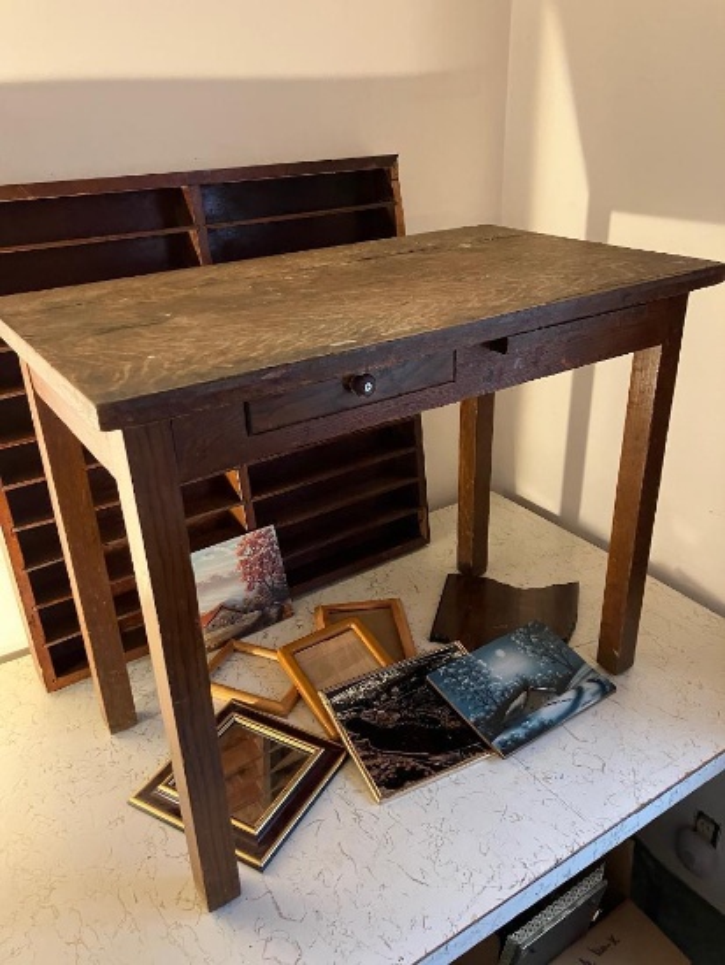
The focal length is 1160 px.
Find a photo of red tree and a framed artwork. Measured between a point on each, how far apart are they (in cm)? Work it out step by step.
Photo of red tree: at (241, 586), depth: about 203.8 cm
Framed artwork: at (255, 779), depth: about 174.9 cm
Gap across the image: about 27.0 cm
Depth gap = 203.8 - 174.9 = 28.9 cm
Total distance = sqrt(gap across the image^2 + depth gap^2) = sqrt(27.0^2 + 28.9^2) = 39.6 cm
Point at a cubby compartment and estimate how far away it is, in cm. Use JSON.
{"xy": [295, 195], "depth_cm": 203.9}
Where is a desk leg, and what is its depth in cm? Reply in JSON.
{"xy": [178, 651], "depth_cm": 145.3}
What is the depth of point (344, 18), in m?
1.987
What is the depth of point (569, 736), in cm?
184.1
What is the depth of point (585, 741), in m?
1.827
